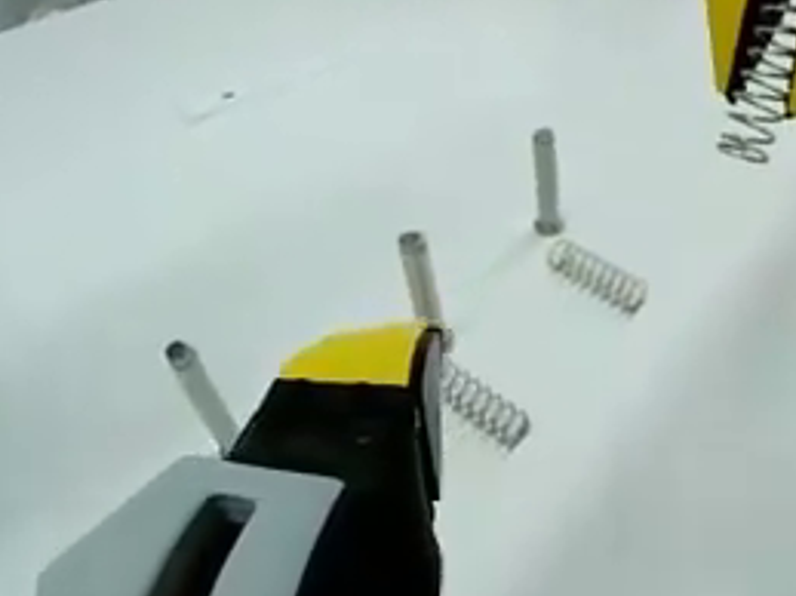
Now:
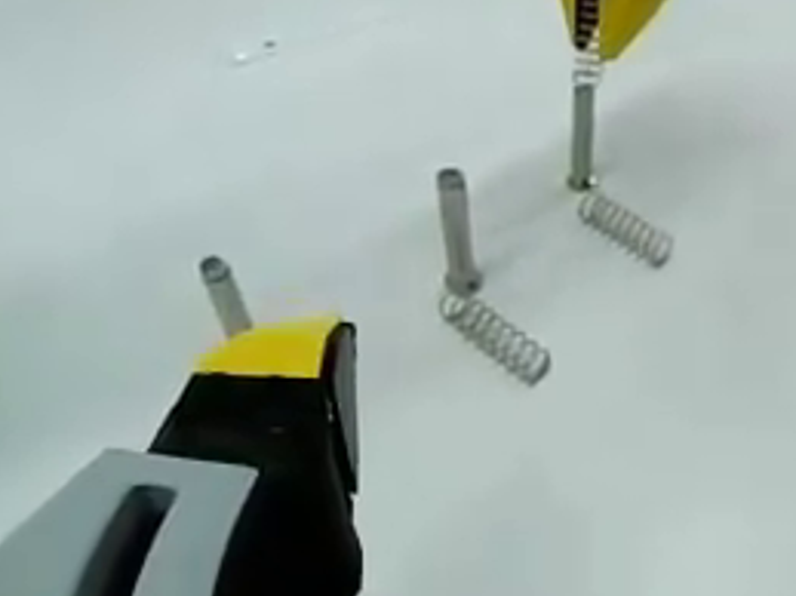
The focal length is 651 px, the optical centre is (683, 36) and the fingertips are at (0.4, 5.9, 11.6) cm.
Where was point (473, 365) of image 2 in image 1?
[451, 430]
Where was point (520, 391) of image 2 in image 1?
[500, 455]
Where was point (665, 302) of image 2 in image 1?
[642, 351]
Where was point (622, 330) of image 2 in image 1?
[600, 384]
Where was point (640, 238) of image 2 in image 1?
[613, 284]
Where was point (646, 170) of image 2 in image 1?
[614, 212]
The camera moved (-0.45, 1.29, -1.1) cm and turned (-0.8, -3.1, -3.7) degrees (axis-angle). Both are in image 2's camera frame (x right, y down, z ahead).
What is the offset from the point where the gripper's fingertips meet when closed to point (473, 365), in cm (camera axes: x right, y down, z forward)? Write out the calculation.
Same point in image 1: (451, 430)
Lens distortion: too large to triangulate
Estimated depth ≈ 21.9 cm
Right of the camera ≈ -8.1 cm
Down from the camera ≈ 12.7 cm
From the fingertips = (right, down, depth) - fingertips = (-8.1, 12.7, 21.9) - (0.4, 5.9, 11.6) = (-8.5, 6.8, 10.3) cm
If I closed now, would that point be between the fingertips? no
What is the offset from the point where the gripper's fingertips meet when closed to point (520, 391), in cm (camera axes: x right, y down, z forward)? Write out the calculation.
Same point in image 1: (500, 455)
Lens distortion: too large to triangulate
Estimated depth ≈ 21.0 cm
Right of the camera ≈ -6.0 cm
Down from the camera ≈ 13.1 cm
From the fingertips = (right, down, depth) - fingertips = (-6.0, 13.1, 21.0) - (0.4, 5.9, 11.6) = (-6.4, 7.2, 9.4) cm
If I closed now, would that point be between the fingertips? no
